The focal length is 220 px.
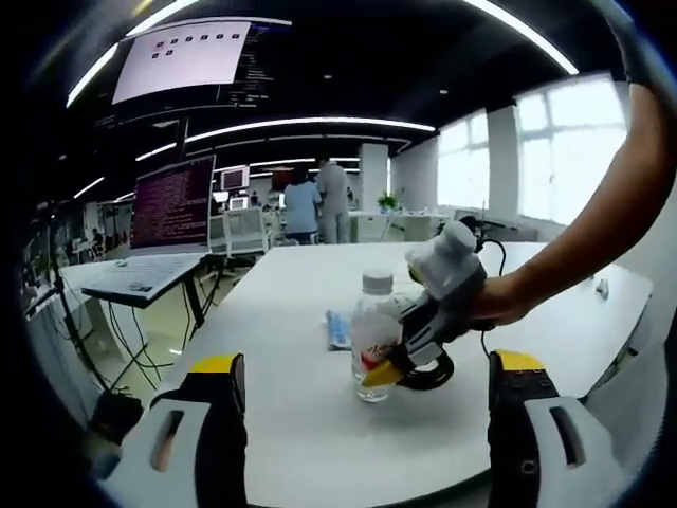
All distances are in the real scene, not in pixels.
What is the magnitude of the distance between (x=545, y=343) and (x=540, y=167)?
9.233ft

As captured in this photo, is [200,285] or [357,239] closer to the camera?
[200,285]

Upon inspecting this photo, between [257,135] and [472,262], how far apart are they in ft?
19.252

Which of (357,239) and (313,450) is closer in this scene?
(313,450)

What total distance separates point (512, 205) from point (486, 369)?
3099 mm

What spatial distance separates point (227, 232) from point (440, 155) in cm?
428.9

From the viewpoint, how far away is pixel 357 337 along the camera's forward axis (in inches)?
9.33

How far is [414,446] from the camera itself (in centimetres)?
18.6

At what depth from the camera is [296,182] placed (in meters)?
2.617

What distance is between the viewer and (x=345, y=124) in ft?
14.628

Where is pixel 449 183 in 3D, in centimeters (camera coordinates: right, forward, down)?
(178.4, 409.0, -156.9)

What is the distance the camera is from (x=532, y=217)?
2.210 metres

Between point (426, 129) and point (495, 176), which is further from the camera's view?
point (426, 129)

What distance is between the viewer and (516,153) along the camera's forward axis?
224.9 centimetres

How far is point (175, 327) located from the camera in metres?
1.562

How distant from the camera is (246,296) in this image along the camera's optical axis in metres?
0.569

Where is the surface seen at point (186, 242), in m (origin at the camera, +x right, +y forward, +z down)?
(-0.437, 0.438, -0.047)
